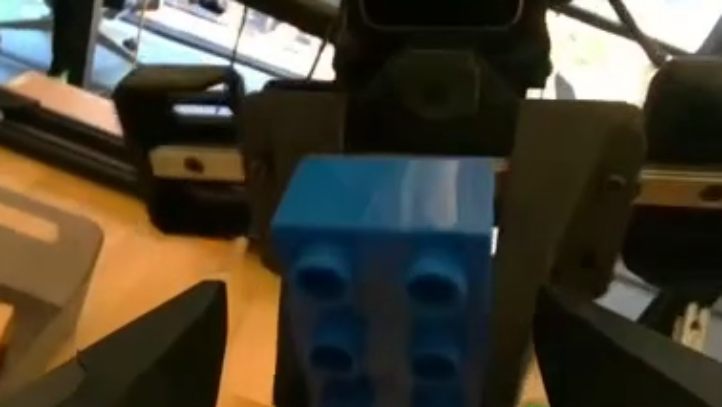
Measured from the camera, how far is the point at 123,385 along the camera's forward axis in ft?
0.22

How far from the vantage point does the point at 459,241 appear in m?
0.09

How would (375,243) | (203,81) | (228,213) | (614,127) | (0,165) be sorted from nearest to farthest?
(375,243), (614,127), (203,81), (228,213), (0,165)

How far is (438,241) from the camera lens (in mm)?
86

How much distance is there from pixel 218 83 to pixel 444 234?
0.10 meters

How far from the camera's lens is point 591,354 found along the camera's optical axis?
0.289ft

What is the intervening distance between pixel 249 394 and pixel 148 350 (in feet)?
1.40

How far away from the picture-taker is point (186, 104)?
17.3 cm

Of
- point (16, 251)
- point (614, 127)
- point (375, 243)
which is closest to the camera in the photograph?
point (375, 243)

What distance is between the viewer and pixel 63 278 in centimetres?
44.7

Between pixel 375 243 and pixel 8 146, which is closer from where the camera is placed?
pixel 375 243

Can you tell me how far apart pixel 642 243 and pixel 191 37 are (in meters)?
3.42

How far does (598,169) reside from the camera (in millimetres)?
136

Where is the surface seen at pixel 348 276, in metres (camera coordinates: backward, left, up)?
(-0.090, 0.002, -0.011)

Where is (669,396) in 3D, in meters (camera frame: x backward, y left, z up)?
(-0.072, -0.035, -0.022)

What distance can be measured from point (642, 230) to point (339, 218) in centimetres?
11.7

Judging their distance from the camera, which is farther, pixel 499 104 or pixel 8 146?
pixel 8 146

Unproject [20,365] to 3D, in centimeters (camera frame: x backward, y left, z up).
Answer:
(-38.2, 21.9, -10.4)

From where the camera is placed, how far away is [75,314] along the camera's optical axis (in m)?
0.45

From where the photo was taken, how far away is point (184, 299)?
96 millimetres

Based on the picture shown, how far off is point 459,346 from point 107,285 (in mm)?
483

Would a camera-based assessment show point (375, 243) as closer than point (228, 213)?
Yes

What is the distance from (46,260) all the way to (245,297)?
0.18m
